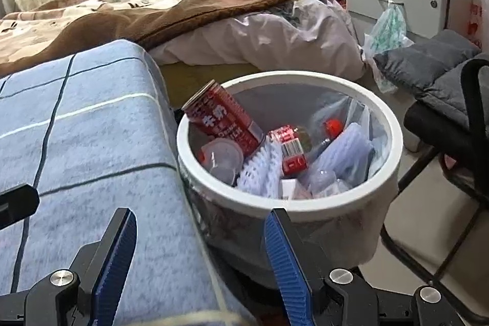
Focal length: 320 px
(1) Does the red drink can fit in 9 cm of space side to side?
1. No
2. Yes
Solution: 2. Yes
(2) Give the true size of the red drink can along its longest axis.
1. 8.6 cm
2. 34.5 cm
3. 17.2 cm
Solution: 1. 8.6 cm
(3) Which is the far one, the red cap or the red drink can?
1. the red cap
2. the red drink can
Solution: 1. the red cap
